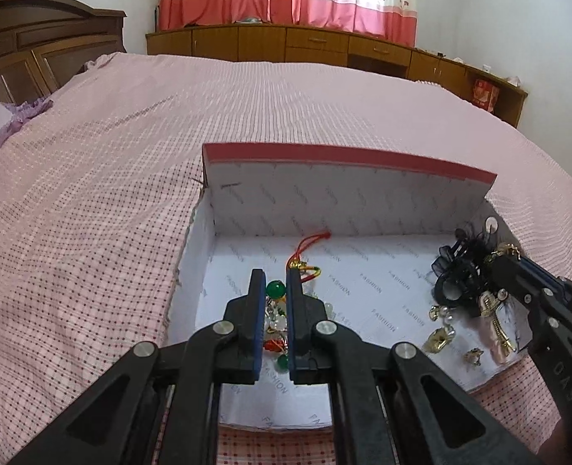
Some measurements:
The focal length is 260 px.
Q: quick q: the black feather hair clip located at column 460, row 279 under 12 cm from the cam?
A: No.
Q: Relative to the pink checked bedspread located at column 91, row 221, how far back does pixel column 450, row 48 sit (centimeters)? Use a full sentence.
A: Along the viewing axis, pixel column 450, row 48 lies beyond the pink checked bedspread located at column 91, row 221 by 163.8 cm.
Q: What is the depth value of pixel column 327, row 211 (centimeters)? Use a full sentence.
A: Seen from the camera, pixel column 327, row 211 lies at a depth of 21.8 cm.
Q: Out of pixel column 242, row 339 and pixel column 168, row 324, which one is the farther away? Use a full sentence.
A: Depth comparison of pixel column 242, row 339 and pixel column 168, row 324: the farther is pixel column 168, row 324.
Q: how far away is pixel column 406, row 30 from the camera in this shot
I need it in centimeters. Use a full sentence.
A: The picture puts pixel column 406, row 30 at a depth of 167.7 cm.
Q: Let me know the depth of pixel column 203, row 360. I need it in centimeters. Use a full sentence.
A: The camera sees pixel column 203, row 360 at a depth of 6.4 cm.
Q: Can you tell how far pixel column 458, row 247 is from the camera (centimeters)? Use a full sentence.
A: The scene depth at pixel column 458, row 247 is 19.2 cm.
